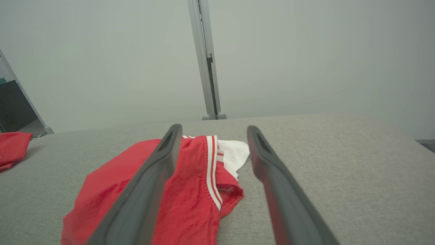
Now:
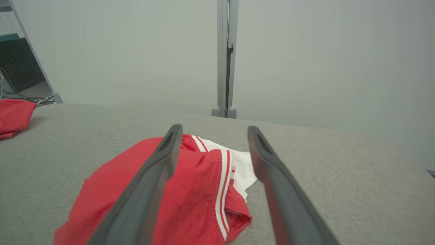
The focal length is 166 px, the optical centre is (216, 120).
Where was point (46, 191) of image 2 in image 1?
[50, 205]
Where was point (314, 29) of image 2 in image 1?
[280, 29]
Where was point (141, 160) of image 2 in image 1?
[135, 155]
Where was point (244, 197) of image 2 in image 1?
[235, 177]
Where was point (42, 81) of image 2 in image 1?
[33, 120]
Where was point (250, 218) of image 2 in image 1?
[242, 192]
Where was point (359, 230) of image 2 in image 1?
[343, 187]
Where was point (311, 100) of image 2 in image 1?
[292, 93]
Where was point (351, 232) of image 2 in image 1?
[336, 189]
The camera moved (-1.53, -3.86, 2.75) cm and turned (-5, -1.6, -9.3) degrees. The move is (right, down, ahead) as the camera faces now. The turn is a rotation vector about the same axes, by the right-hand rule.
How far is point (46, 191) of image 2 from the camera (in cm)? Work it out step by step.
Same point in image 1: (50, 205)
Lens distortion: too large to triangulate
Depth ≈ 24.0 cm
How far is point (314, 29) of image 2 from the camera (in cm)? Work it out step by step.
Same point in image 1: (280, 29)
Lens distortion: small
Corrected for the turn = (280, 29) rotated by (5, 1.6, 9.3) degrees = (305, 21)
Parallax in x = 305 - 314 = -9 px, too small to triangulate
Depth ≈ 51.2 cm
